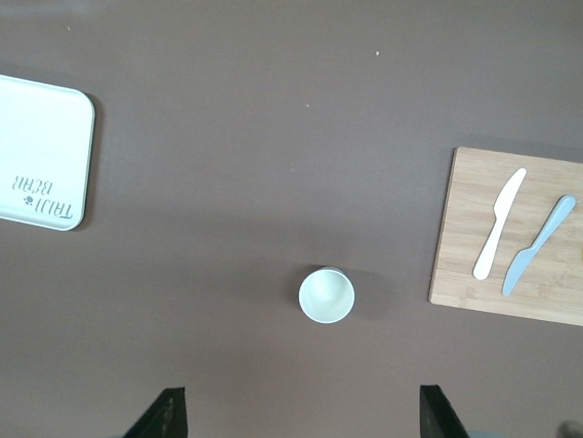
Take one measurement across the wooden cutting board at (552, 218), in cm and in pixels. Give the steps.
Physical span: about 24.0 cm
Edges: (538, 319), (561, 160)
Span in the image = sqrt((561 - 538)^2 + (319 - 160)^2) = 161 px
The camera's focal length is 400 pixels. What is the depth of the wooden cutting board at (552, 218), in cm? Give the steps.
Depth = focal length * physical span / span in the image = 400 * 24.0 / 161 = 59.6 cm
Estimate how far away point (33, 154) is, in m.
0.622
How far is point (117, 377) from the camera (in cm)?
66.9
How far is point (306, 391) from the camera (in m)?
0.652
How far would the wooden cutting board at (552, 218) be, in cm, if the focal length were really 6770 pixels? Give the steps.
Depth = focal length * physical span / span in the image = 6770 * 24.0 / 161 = 1009.2 cm
